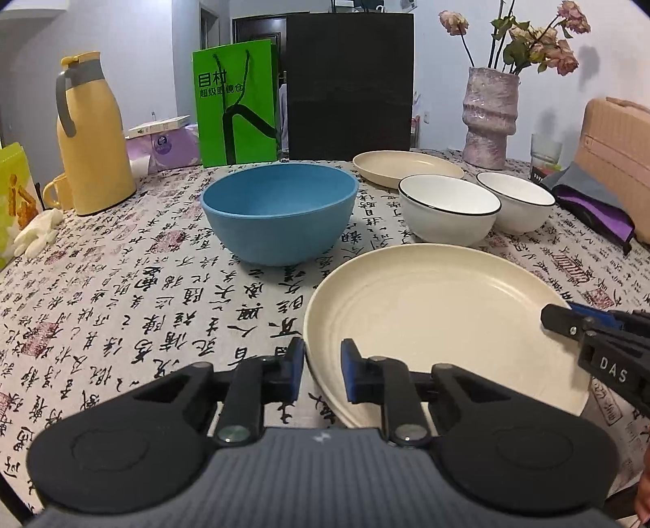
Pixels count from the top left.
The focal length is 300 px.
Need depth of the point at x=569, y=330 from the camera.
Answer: 154 mm.
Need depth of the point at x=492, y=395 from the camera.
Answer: 72 mm.
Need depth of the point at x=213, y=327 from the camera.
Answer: 235 mm.
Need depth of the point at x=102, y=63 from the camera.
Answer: 1906 mm.
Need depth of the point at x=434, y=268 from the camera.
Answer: 257 mm.
